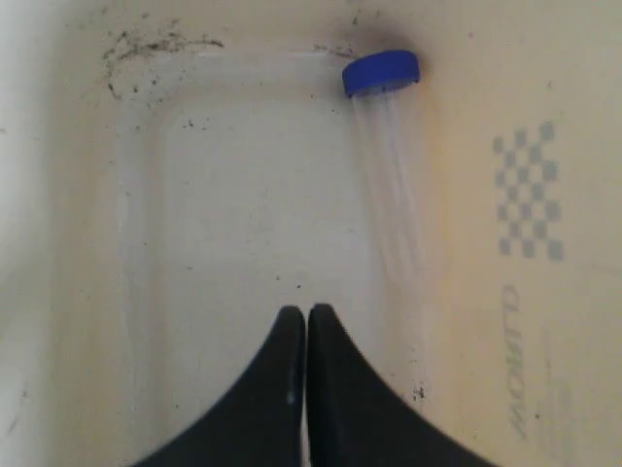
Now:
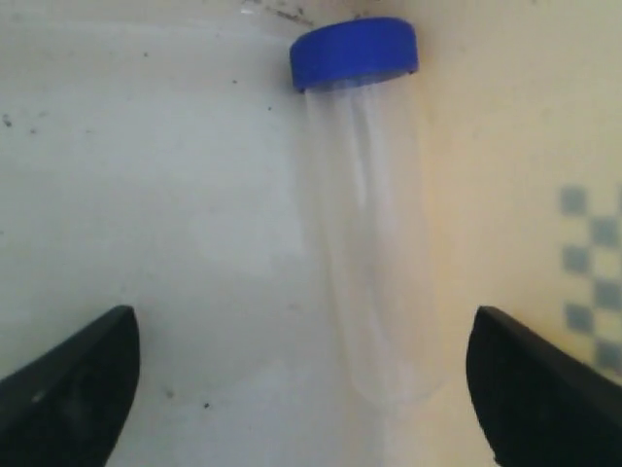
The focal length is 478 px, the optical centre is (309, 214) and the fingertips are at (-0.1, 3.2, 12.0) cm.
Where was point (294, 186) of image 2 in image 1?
[349, 157]
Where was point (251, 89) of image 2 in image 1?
[322, 99]
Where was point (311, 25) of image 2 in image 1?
[355, 58]
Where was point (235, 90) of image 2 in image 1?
[313, 102]
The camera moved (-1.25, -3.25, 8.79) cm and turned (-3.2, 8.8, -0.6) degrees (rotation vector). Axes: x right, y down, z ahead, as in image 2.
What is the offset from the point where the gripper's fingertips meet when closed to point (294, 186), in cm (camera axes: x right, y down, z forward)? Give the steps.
Match in image 1: (349, 157)
Lens distortion: small
Corrected for the turn = (349, 157) rotated by (3.2, -8.8, 0.6) degrees = (276, 130)
Disparity in y = 130 - 186 = -56 px
Pixels from centre = 130 - 214 = -84 px
Depth = (focal length * move down - pixels from centre * move ahead) / disparity = (478 * (-3.25) - (-84) * 8.79) / (-56) = (-1553.5 - (-738.36)) / (-56) = -815.14 / (-56) = 14.6 cm
Right of the camera = (x - centre x) * depth / focal length = (294 - 309) * 14.6 / 478 = -0.5 cm
Down from the camera = (y - centre y) * depth / focal length = (186 - 214) * 14.6 / 478 = -0.9 cm
From the fingertips = (right, down, depth) - fingertips = (-0.5, -0.9, 14.6) - (-0.1, 3.2, 12.0) = (-0.4, -4.1, 2.6) cm
Is that point where the fingertips would close? no
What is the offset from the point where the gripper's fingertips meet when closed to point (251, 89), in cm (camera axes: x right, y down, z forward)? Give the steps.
Match in image 1: (322, 99)
Lens distortion: small
Corrected for the turn = (322, 99) rotated by (3.2, -8.8, 0.6) degrees = (249, 69)
Disparity in y = 69 - 89 = -20 px
Pixels from centre = 69 - 214 = -145 px
Depth = (focal length * move down - pixels from centre * move ahead) / disparity = (478 * (-3.25) - (-145) * 8.79) / (-20) = (-1553.5 - (-1274.55)) / (-20) = -278.95 / (-20) = 13.9 cm
Right of the camera = (x - centre x) * depth / focal length = (251 - 309) * 13.9 / 478 = -1.7 cm
Down from the camera = (y - centre y) * depth / focal length = (89 - 214) * 13.9 / 478 = -3.6 cm
From the fingertips = (right, down, depth) - fingertips = (-1.7, -3.6, 13.9) - (-0.1, 3.2, 12.0) = (-1.6, -6.8, 1.9) cm
Is that point where the fingertips would close? no
